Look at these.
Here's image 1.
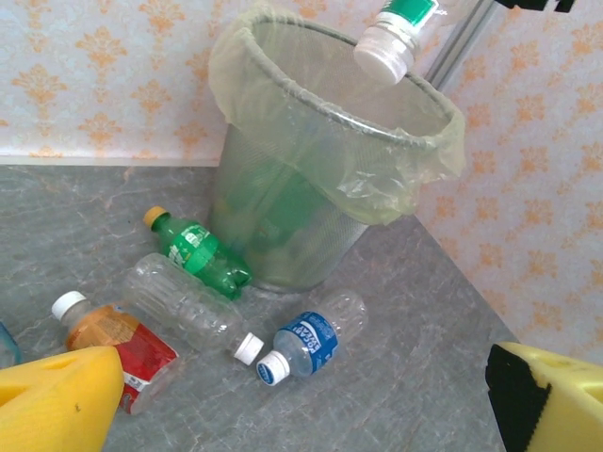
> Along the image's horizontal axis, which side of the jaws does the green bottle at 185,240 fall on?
Left.
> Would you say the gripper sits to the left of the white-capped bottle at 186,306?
No.
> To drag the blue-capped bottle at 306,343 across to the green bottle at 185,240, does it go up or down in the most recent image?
Up.
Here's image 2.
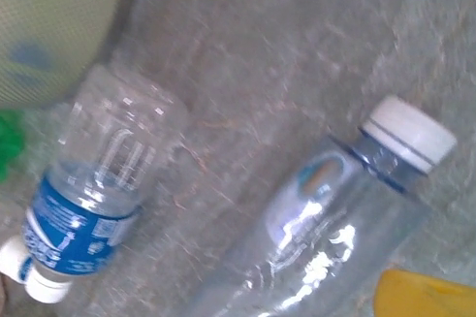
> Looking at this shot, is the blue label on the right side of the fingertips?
No.
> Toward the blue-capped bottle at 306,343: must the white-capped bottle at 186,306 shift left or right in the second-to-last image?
Right.
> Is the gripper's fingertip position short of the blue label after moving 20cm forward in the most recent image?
No.
